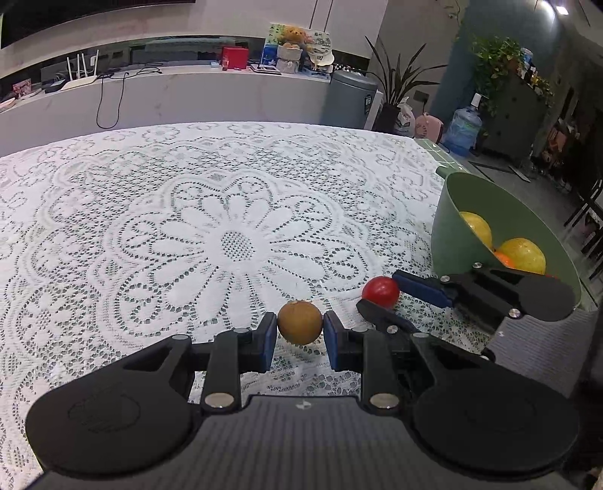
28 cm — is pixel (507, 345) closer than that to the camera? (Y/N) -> Y
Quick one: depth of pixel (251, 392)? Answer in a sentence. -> The depth of pixel (251, 392) is 15.5 cm.
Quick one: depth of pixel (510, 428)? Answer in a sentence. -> Pixel (510, 428) sits 4.0 cm from the camera.
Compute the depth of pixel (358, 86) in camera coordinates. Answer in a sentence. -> The range from the camera to pixel (358, 86) is 123.3 cm.
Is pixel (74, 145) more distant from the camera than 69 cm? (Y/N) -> N
